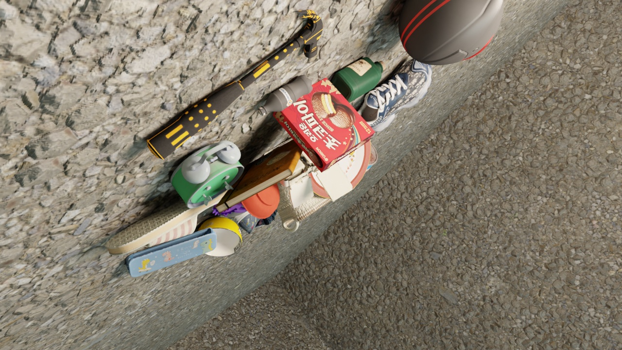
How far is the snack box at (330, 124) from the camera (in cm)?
87.8
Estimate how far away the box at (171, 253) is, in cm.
103.1
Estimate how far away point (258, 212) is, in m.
1.30
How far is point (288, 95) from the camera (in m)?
0.78
